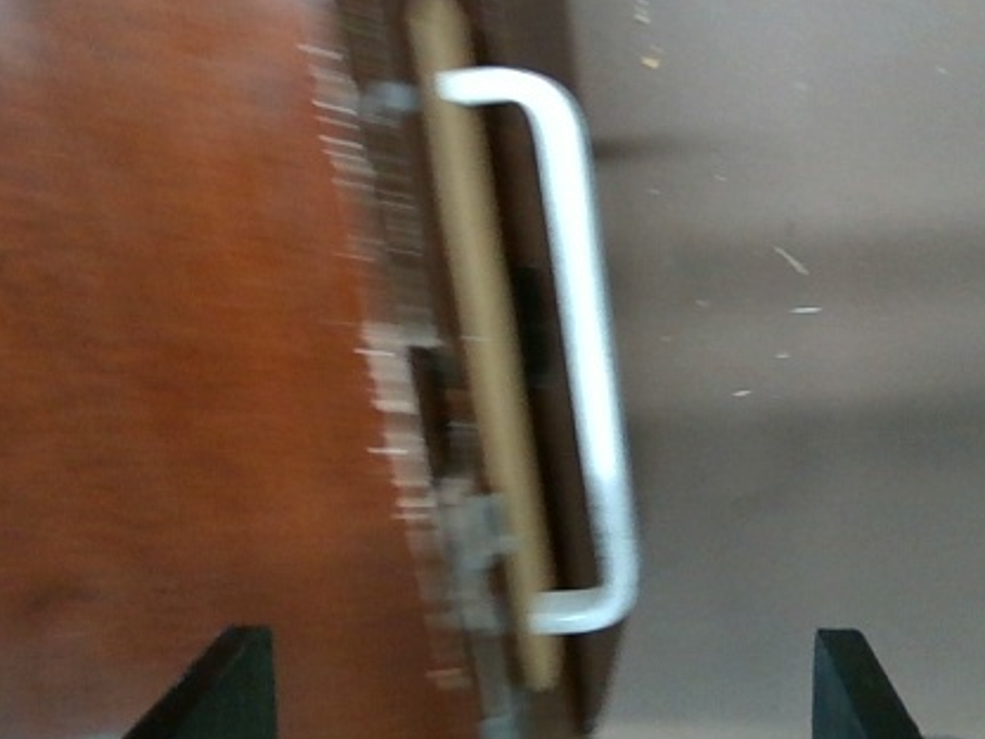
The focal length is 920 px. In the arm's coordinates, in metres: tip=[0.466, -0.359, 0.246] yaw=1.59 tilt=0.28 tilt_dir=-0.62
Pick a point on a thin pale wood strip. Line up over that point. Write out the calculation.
Thin pale wood strip: at (477, 320)
Going straight down, the gripper lands at: (620, 433)
Offset right in the image ≈ -0.037 m
Offset up in the image ≈ 0.033 m
Image right, in the arm's axes = (cos(yaw), sin(yaw)) = (cos(1.59), sin(1.59)) = (-0.019, 1.000)
Image up, in the arm's axes = (-sin(yaw), cos(yaw)) = (-1.000, -0.019)
Move = offset right · image right + offset up · image up = -0.037 · (-0.019, 1.000) + 0.033 · (-1.000, -0.019) = (-0.032, -0.038) m
New position = tip + move = (0.466, -0.359) + (-0.032, -0.038) = (0.434, -0.397) m
Length of the move = √((-0.032)² + (-0.038)²) = 0.050 m
Lined up before moving (within 0.02 m)? 0.050 ≥ 0.02, so no
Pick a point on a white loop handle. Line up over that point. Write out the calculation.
White loop handle: at (583, 344)
Going straight down, the gripper lands at: (620, 433)
Offset right in the image ≈ -0.011 m
Offset up in the image ≈ 0.025 m
Image right, in the arm's axes = (cos(yaw), sin(yaw)) = (cos(1.59), sin(1.59)) = (-0.019, 1.000)
Image up, in the arm's axes = (-sin(yaw), cos(yaw)) = (-1.000, -0.019)
Move = offset right · image right + offset up · image up = -0.011 · (-0.019, 1.000) + 0.025 · (-1.000, -0.019) = (-0.025, -0.011) m
New position = tip + move = (0.466, -0.359) + (-0.025, -0.011) = (0.441, -0.370) m
Length of the move = √((-0.025)² + (-0.011)²) = 0.027 m
Lined up before moving (within 0.02 m)? 0.027 ≥ 0.02, so no
